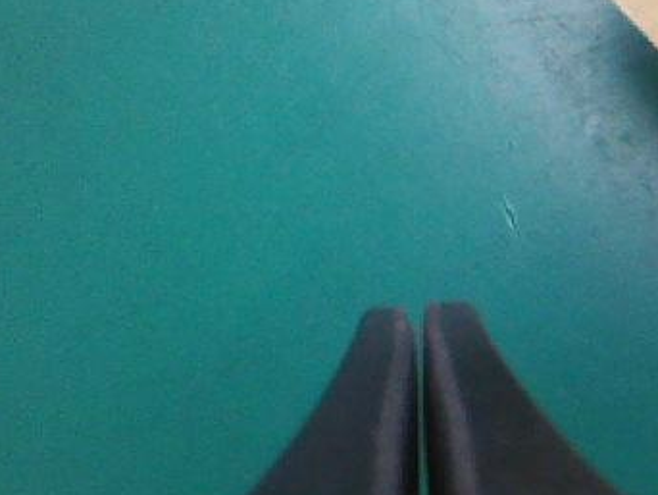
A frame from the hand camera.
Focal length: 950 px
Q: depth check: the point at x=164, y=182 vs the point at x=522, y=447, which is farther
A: The point at x=164, y=182
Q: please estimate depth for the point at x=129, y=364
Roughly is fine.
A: ~26 centimeters
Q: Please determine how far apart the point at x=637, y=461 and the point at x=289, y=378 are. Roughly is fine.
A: ~8 centimeters
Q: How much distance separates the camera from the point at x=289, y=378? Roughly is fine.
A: ~24 centimeters
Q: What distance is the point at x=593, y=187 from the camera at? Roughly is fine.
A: ~22 centimeters
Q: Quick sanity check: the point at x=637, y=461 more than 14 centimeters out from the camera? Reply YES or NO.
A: YES
